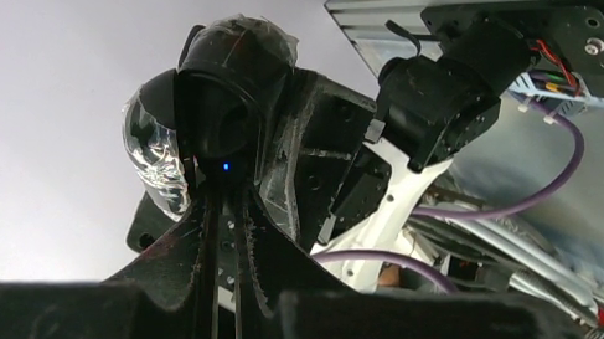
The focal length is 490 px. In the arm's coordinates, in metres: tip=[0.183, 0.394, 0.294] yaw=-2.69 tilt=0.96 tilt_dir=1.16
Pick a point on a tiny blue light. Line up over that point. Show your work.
Tiny blue light: at (225, 165)
Going straight down, the gripper lands at: (235, 185)
Gap right in the picture ~ -0.007 m
Gap up in the picture ~ 0.002 m
Picture right, in the arm's axes = (cos(yaw), sin(yaw)) = (cos(-2.69), sin(-2.69)) = (-0.900, -0.436)
Picture up, in the arm's axes = (-sin(yaw), cos(yaw)) = (0.436, -0.900)
Move = gap right * picture right + gap up * picture up = -0.007 * (-0.900, -0.436) + 0.002 * (0.436, -0.900) = (0.007, 0.001) m
Target = tip + move = (0.183, 0.394) + (0.007, 0.001) = (0.190, 0.395) m
Length of the move = sqrt(0.007**2 + 0.001**2) = 0.007 m
Lined up before moving (within 0.02 m)? 0.007 < 0.02, so yes
